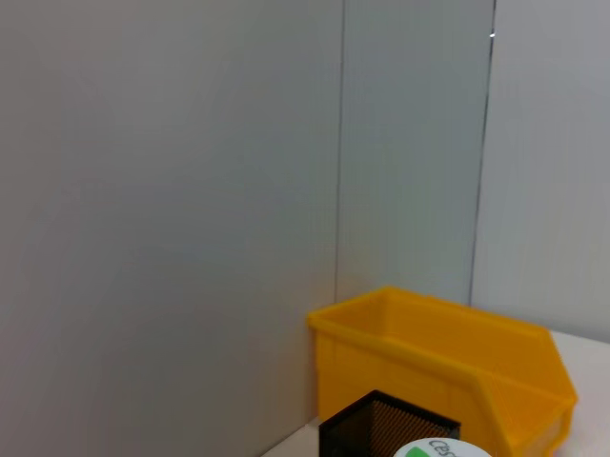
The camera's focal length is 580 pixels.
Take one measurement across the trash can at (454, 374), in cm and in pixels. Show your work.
Actual span ~ 24.9 cm
Edges: (312, 345), (577, 399)
Span in the image = sqrt((577 - 312)**2 + (399 - 345)**2) = 270 px
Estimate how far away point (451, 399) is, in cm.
47.8
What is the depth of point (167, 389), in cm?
45.5
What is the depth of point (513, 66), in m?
0.84
